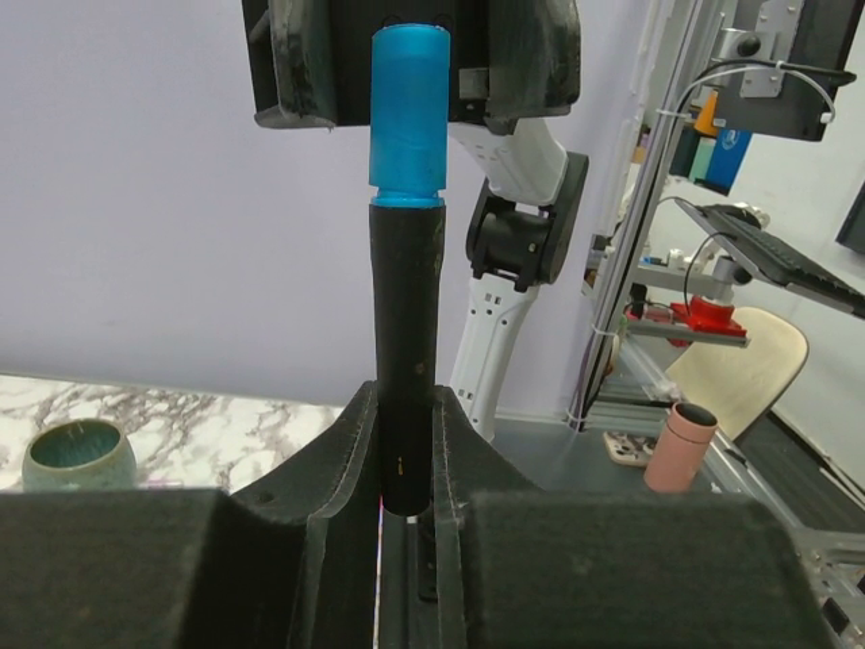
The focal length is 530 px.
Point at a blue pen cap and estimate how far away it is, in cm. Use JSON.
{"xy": [410, 53], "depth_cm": 9.4}
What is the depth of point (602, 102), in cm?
79.4
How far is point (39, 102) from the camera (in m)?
0.70
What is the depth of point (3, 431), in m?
0.69
